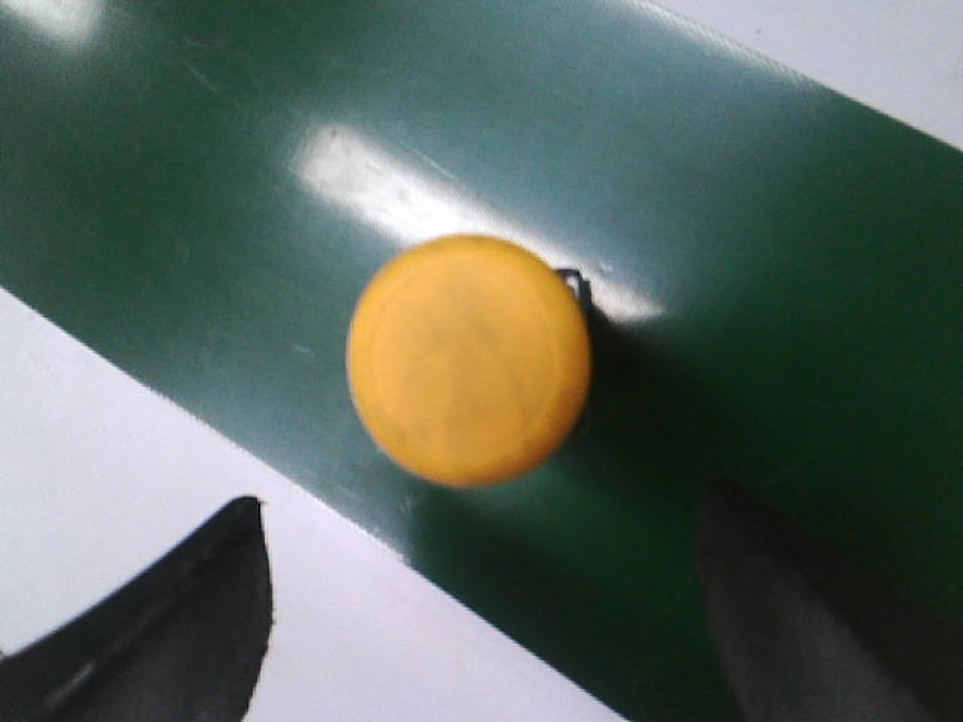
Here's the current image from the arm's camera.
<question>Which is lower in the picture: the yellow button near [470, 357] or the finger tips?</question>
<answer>the finger tips</answer>
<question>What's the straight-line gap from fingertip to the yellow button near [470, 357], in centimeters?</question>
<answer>3.2</answer>
